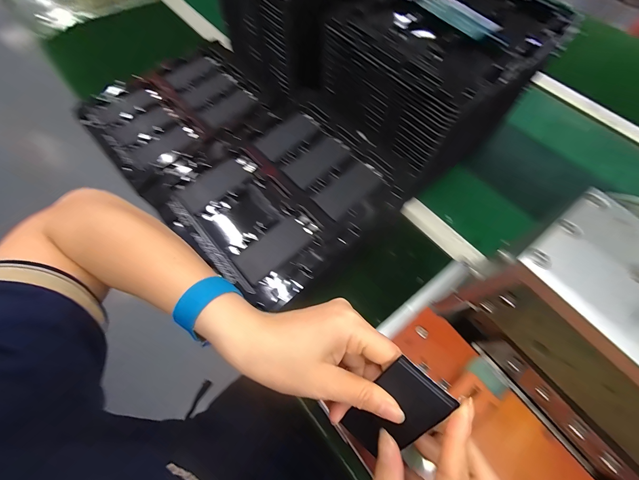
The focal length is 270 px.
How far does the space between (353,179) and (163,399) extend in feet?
1.374

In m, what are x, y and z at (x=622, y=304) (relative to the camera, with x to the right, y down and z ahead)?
(0.160, 0.034, 0.142)

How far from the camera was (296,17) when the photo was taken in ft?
1.266

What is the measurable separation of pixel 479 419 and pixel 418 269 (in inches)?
8.25

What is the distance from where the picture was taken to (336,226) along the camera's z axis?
317 millimetres

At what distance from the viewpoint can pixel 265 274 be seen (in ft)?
0.966

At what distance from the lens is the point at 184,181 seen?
0.344 meters

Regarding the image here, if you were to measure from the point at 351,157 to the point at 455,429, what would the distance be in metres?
0.294

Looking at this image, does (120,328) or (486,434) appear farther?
(120,328)

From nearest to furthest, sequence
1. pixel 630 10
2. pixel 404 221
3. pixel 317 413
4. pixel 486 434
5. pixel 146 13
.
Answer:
pixel 486 434 → pixel 317 413 → pixel 404 221 → pixel 146 13 → pixel 630 10

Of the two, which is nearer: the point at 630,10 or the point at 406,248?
the point at 406,248

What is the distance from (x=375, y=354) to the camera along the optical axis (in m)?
0.182

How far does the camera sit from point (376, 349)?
182 mm

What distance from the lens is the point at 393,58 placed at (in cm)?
31.5

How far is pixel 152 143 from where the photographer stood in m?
0.417

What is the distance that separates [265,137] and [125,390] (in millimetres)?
393

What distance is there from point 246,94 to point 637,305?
51.3 centimetres

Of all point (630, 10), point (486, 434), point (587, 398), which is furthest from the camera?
point (630, 10)

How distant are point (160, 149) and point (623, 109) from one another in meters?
1.048

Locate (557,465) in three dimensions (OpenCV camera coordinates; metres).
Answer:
(0.194, 0.182, 0.218)

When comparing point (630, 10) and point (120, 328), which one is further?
point (630, 10)

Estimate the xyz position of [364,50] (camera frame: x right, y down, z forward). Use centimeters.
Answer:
(5.6, -23.1, 32.9)

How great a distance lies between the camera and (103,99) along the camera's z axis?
0.448 metres
